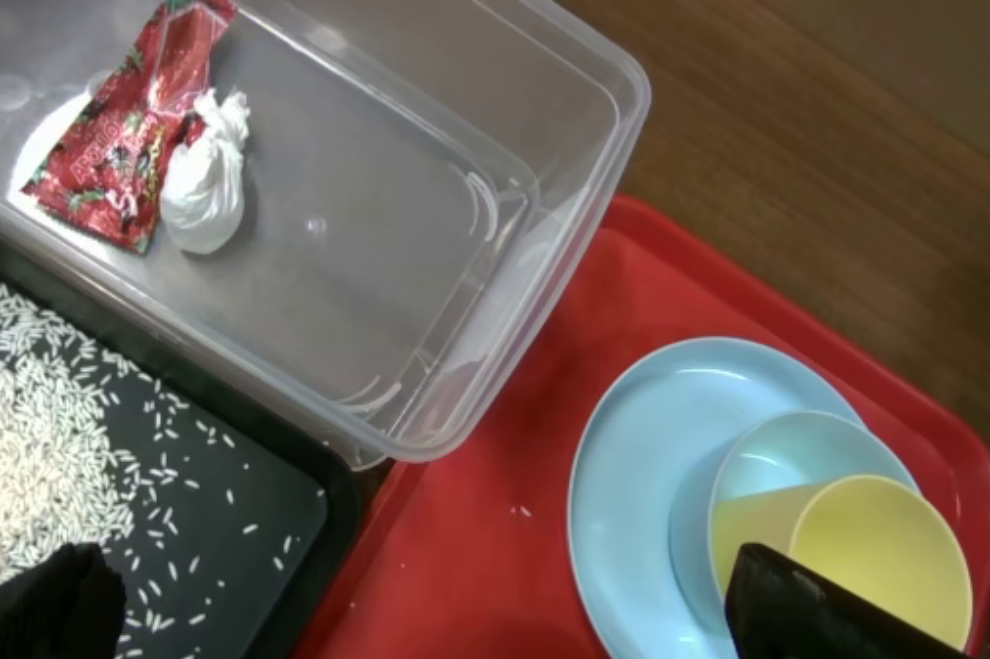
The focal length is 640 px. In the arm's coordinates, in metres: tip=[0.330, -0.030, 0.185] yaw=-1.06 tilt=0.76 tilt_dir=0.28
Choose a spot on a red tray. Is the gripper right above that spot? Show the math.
Red tray: pixel (452, 605)
Going straight down, the gripper lands at: (329, 550)
Offset right in the image ≈ 0.057 m
Offset up in the image ≈ -0.024 m
Image right, in the arm's axes = (cos(yaw), sin(yaw)) = (cos(-1.06), sin(-1.06)) = (0.489, -0.872)
Image up, in the arm's axes = (-sin(yaw), cos(yaw)) = (0.872, 0.489)
Move = offset right × image right + offset up × image up = 0.057 × (0.489, -0.872) + (-0.024) × (0.872, 0.489) = (0.007, -0.061) m
Goal = tip + move = (0.330, -0.030) + (0.007, -0.061) = (0.337, -0.091) m
Length of the move = √(0.007² + (-0.061)²) = 0.061 m
Lined up (within 0.02 m)? 0.061 ≥ 0.02, so no
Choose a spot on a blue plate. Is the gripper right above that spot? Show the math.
Blue plate: pixel (713, 384)
Going straight down, the gripper lands at: (329, 550)
Offset right in the image ≈ 0.196 m
Offset up in the image ≈ 0.085 m
Image right, in the arm's axes = (cos(yaw), sin(yaw)) = (cos(-1.06), sin(-1.06)) = (0.489, -0.872)
Image up, in the arm's axes = (-sin(yaw), cos(yaw)) = (0.872, 0.489)
Move = offset right × image right + offset up × image up = 0.196 × (0.489, -0.872) + 0.085 × (0.872, 0.489) = (0.170, -0.129) m
Goal = tip + move = (0.330, -0.030) + (0.170, -0.129) = (0.500, -0.159) m
Length of the move = √(0.170² + (-0.129)²) = 0.213 m
Lined up (within 0.02 m)? 0.213 ≥ 0.02, so no
